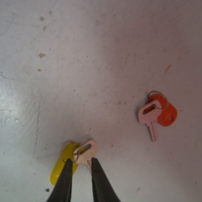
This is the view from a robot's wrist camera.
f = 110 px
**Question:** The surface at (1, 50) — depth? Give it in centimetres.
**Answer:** 6.1 cm

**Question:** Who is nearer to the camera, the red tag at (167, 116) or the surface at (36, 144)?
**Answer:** the surface at (36, 144)

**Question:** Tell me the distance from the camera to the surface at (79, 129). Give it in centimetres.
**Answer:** 10.2 cm

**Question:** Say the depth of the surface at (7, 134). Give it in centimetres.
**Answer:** 7.7 cm

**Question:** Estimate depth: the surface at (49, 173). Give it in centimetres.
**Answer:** 10.3 cm

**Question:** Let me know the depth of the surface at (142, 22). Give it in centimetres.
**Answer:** 9.6 cm

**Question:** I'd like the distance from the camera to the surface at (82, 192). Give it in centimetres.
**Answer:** 12.9 cm

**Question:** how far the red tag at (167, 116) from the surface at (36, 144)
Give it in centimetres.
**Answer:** 13.7 cm

